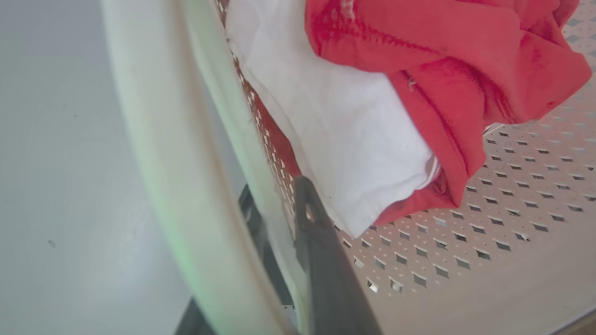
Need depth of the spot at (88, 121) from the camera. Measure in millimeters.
415 mm.
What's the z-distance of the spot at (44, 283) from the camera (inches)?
17.6 in.
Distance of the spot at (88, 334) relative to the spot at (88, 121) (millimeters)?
335 mm.
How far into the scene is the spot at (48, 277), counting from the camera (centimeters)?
44.9 cm.
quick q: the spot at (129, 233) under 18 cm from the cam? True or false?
False.
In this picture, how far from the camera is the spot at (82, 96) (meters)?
0.405 m.
